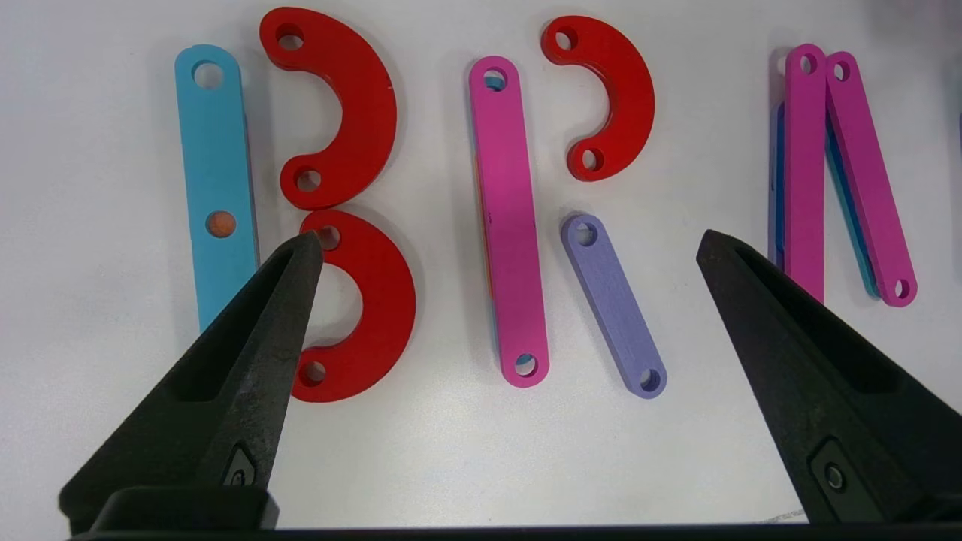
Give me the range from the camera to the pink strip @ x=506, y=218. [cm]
19.5 centimeters.
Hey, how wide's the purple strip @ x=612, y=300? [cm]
2.0 centimeters.
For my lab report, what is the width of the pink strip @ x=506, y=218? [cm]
2.1 centimeters.
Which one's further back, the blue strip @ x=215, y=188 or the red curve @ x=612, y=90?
The red curve.
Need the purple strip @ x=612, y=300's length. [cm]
8.9 centimeters.
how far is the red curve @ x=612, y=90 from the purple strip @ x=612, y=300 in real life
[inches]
3.5 inches.
